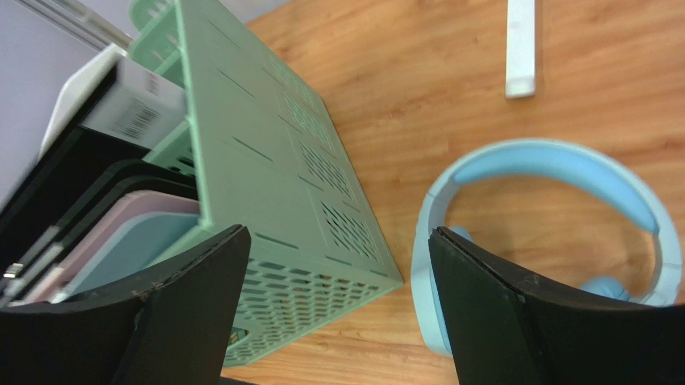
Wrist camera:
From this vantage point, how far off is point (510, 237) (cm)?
35.2 cm
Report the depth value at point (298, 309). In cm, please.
34.4 cm
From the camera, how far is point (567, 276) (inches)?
12.5 in
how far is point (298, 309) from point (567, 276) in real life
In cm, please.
25.6 cm
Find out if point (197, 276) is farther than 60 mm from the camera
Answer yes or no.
yes
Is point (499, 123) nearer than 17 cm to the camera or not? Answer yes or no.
no
